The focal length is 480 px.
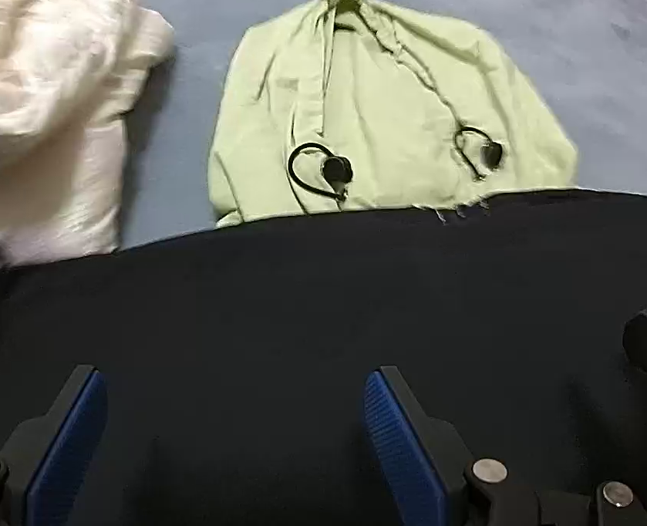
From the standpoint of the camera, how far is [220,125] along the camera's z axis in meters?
0.28

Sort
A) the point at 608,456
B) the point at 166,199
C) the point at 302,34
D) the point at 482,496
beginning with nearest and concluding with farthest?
the point at 482,496 → the point at 608,456 → the point at 166,199 → the point at 302,34

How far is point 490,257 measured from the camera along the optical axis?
0.774ft

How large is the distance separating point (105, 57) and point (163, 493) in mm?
236

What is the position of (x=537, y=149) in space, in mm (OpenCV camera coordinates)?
(151, -76, 300)

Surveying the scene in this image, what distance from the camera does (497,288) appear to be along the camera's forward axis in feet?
0.74

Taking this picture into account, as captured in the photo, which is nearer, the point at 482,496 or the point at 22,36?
the point at 482,496

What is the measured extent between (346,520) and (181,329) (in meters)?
0.11

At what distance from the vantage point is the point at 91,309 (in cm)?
20.9

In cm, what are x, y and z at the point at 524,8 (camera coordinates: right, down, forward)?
(25.0, -28.9, 46.5)

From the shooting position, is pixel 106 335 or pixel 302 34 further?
pixel 302 34

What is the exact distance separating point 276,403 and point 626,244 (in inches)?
8.85

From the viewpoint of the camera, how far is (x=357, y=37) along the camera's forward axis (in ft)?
1.25

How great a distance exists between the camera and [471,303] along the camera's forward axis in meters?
0.22

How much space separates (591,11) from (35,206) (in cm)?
64.3

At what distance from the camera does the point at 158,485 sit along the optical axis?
6.36 inches

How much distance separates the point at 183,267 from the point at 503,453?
0.17m

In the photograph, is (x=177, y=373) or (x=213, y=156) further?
(x=213, y=156)

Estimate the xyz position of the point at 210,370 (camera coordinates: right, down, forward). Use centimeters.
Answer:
(-4.7, 4.6, 19.5)

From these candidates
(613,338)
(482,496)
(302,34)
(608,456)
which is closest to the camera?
(482,496)

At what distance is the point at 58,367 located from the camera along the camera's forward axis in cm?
19.0

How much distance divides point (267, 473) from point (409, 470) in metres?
0.10

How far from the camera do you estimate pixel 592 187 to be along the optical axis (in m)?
0.29
